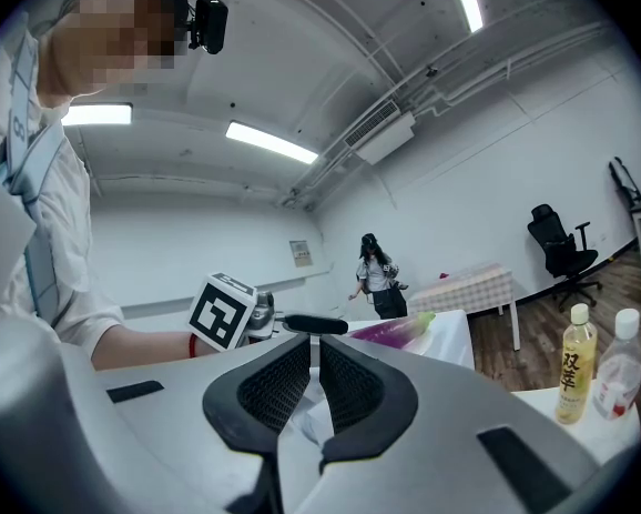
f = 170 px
From the viewpoint of this photo, pixel [364, 154] is 2.35 m away.
The eggplant at pixel [400, 329] is at a depth of 0.21 m.
From where the picture was taken, pixel [233, 231] is about 2.59 m away.
Of pixel [173, 139] and pixel [296, 169], the one nearer the lens is pixel [173, 139].
The distance from the camera to pixel [414, 234] comes out to 2.52 m.
